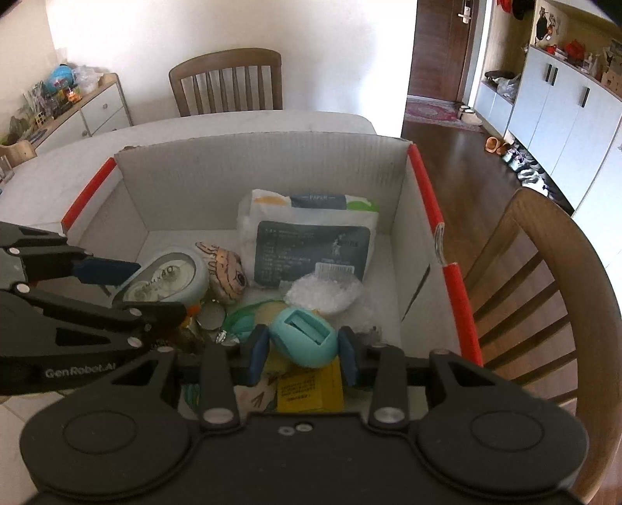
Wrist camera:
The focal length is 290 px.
How far back from the lens is the cardboard box near (256, 164) in cm? Round it.
~23 cm
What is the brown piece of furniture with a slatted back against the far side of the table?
A wooden chair.
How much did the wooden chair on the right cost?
I can't tell the chair's price from a photo.
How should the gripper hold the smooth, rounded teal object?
Grip it gently around its sides with even pressure so it doesn't slip out.
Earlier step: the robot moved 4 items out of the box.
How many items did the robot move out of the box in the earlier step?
4 items.
